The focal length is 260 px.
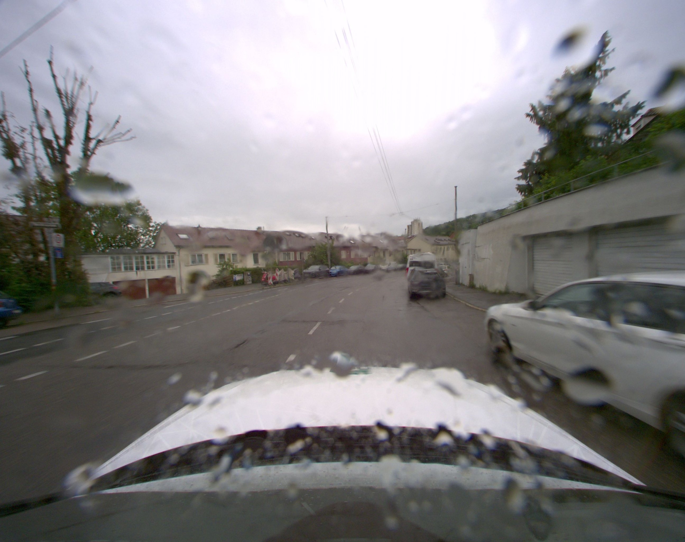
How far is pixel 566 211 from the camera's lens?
333 inches

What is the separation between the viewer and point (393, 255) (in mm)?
64337

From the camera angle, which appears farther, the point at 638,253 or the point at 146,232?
the point at 146,232

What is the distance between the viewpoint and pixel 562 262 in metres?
9.62

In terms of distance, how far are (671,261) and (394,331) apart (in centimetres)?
678

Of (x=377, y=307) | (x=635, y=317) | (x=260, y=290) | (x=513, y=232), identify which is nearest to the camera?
(x=635, y=317)

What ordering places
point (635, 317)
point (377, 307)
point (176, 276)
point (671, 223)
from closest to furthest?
point (635, 317) → point (671, 223) → point (377, 307) → point (176, 276)

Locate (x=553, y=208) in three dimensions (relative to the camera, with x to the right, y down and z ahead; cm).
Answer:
(735, -215, 915)

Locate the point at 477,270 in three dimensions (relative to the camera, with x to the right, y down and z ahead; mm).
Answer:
(8518, 93, 16753)

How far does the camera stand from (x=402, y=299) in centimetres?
1324

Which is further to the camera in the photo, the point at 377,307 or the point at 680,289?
the point at 377,307

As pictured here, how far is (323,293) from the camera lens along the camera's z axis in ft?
51.5

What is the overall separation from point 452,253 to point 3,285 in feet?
261

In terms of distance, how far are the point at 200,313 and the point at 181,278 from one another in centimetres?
2656

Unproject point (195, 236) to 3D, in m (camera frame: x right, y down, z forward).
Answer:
(-20.51, -4.42, 34.63)

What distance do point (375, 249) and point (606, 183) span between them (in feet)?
174

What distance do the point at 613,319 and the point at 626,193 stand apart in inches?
258

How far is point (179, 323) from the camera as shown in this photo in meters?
7.65

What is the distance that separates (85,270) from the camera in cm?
1293

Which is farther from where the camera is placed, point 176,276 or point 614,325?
point 176,276

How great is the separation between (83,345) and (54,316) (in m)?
8.58

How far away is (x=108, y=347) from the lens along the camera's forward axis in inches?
206

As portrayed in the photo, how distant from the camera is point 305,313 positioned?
30.0 ft
